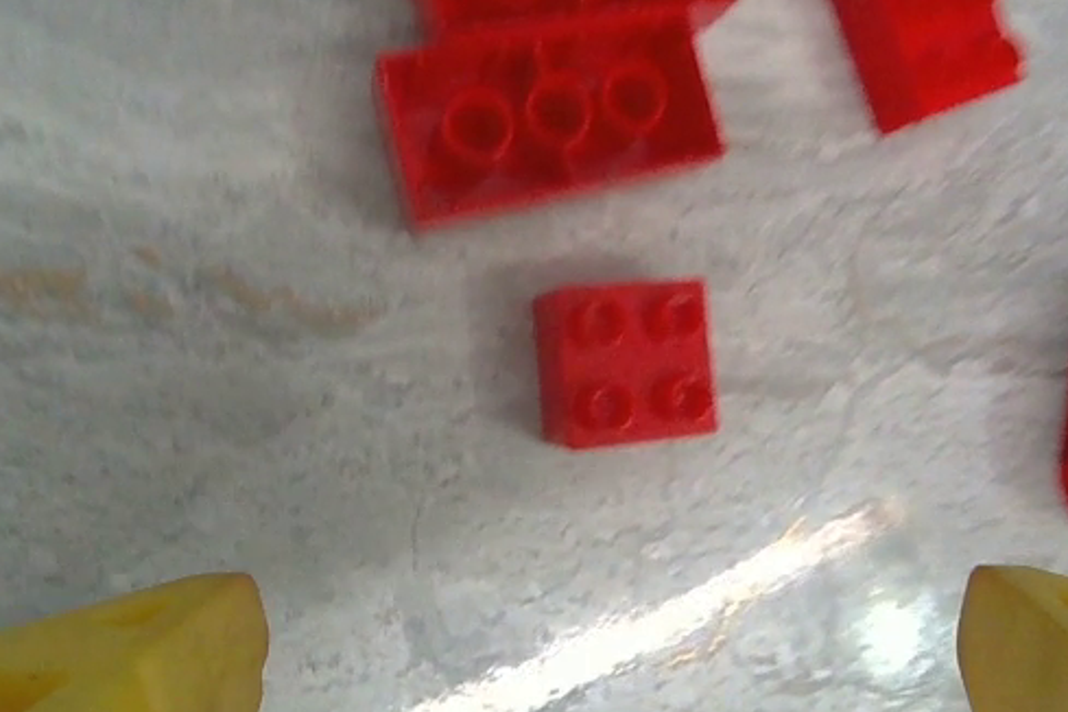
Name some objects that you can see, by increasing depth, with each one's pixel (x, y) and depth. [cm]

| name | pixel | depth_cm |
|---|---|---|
| red toy brick | [485, 123] | 16.2 |
| red toy brick | [621, 363] | 16.8 |

